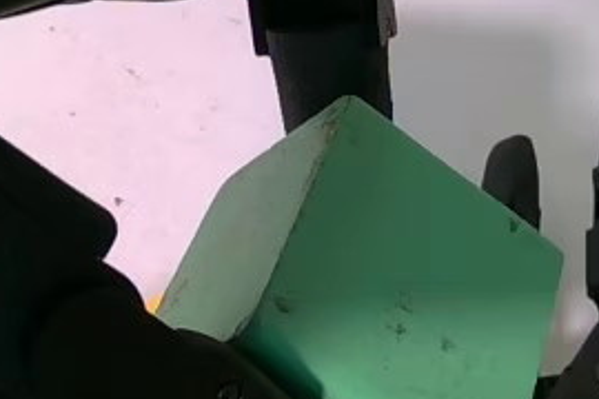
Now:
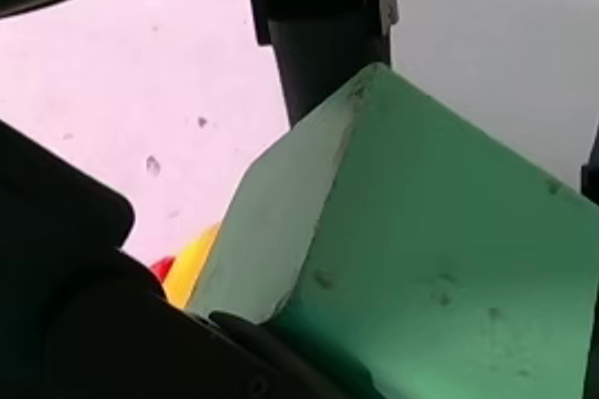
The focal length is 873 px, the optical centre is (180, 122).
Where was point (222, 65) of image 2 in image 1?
[133, 143]
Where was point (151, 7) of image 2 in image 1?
[66, 91]
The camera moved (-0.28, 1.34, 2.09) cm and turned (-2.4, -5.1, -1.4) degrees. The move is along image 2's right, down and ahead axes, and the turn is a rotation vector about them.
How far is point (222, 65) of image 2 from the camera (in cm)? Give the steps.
Same point in image 1: (133, 143)
Lens distortion: small
With the camera's turn undone = (133, 143) rotated by (2.4, 5.1, 1.4) degrees = (211, 106)
Disparity in y = 106 - 65 = 41 px
Pixels from centre = 106 - 122 = -16 px
Depth = (focal length * move down - pixels from centre * move ahead) / disparity = (873 * 1.34 - (-16) * 2.09) / 41 = (1169.82 - (-33.44)) / 41 = 1203.26 / 41 = 29.3 cm
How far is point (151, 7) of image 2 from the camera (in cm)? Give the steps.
Same point in image 1: (66, 91)
Lens distortion: small
With the camera's turn undone = (66, 91) rotated by (2.4, 5.1, 1.4) degrees = (145, 53)
Disparity in y = 53 - 7 = 46 px
Pixels from centre = 53 - 122 = -69 px
Depth = (focal length * move down - pixels from centre * move ahead) / disparity = (873 * 1.34 - (-69) * 2.09) / 46 = (1169.82 - (-144.21)) / 46 = 1314.03 / 46 = 28.6 cm
